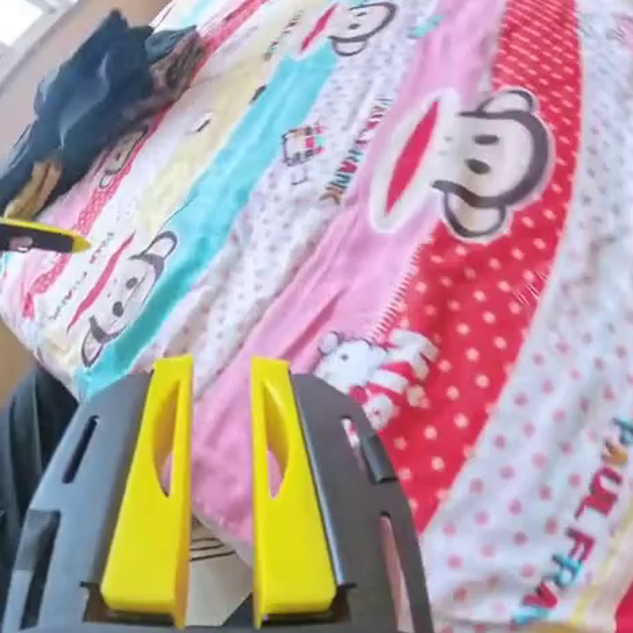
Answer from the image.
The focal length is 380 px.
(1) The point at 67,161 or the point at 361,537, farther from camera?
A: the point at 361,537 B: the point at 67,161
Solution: B: the point at 67,161
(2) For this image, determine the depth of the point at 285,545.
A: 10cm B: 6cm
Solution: B: 6cm
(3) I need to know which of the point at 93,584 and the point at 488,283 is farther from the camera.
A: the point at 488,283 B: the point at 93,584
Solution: A: the point at 488,283
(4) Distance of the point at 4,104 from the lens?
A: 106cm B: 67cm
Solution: A: 106cm
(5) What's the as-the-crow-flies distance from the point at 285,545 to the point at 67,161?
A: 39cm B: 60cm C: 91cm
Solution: C: 91cm
